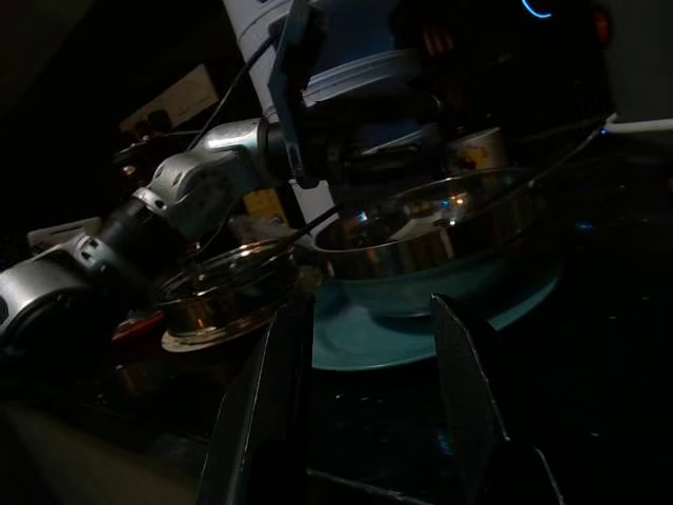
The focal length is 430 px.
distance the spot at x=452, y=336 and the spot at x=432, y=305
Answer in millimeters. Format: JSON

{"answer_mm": 18}

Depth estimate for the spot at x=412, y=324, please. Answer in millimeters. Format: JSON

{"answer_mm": 293}

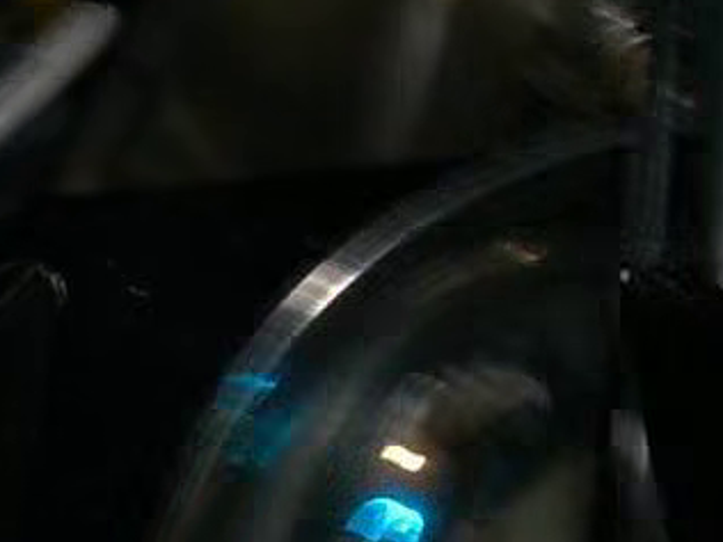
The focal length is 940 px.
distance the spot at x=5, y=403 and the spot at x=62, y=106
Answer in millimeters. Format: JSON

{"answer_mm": 357}

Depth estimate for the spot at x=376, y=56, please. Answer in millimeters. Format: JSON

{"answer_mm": 636}

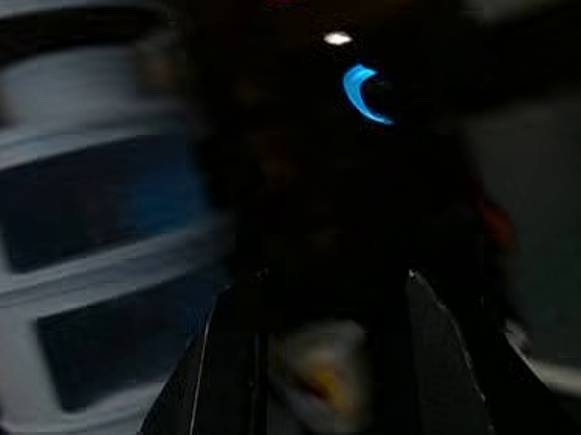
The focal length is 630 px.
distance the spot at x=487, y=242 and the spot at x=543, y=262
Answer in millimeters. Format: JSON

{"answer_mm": 54}

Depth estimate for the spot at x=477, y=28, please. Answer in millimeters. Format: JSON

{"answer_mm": 560}

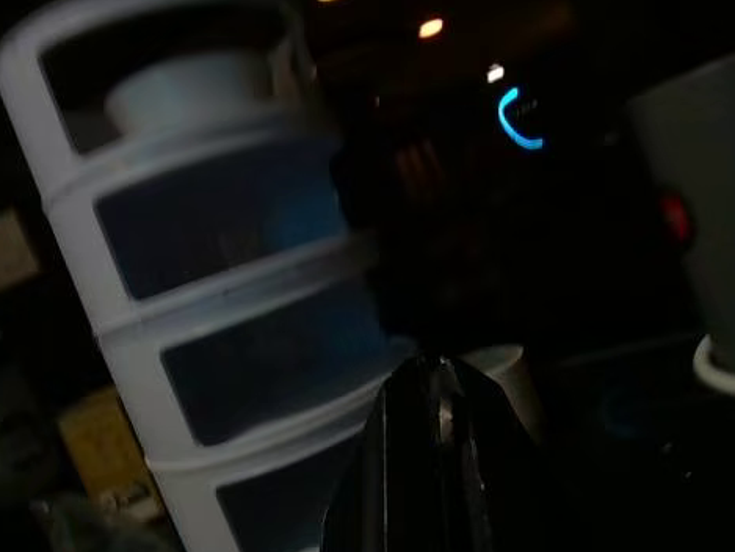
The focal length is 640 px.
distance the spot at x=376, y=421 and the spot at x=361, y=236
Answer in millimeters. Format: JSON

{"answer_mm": 405}

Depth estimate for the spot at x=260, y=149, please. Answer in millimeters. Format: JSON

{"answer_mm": 445}

